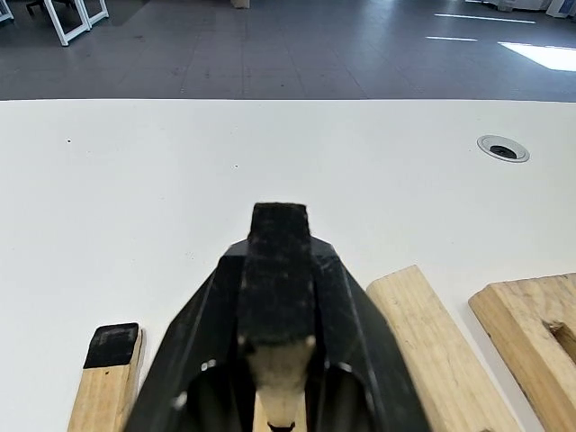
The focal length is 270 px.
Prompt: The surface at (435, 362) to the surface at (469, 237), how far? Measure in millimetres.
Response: Just about 128mm.

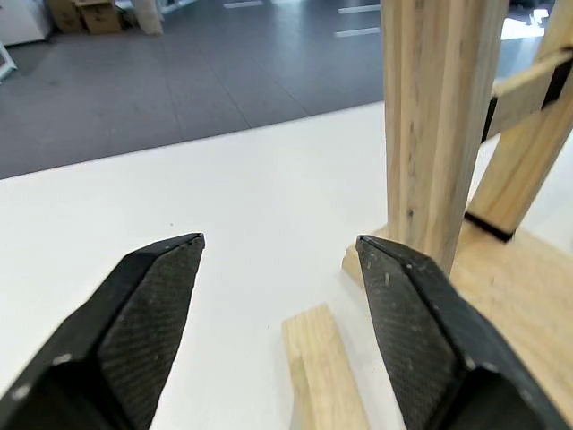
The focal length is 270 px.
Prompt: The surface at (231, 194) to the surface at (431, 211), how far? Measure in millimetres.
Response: Just about 241mm.

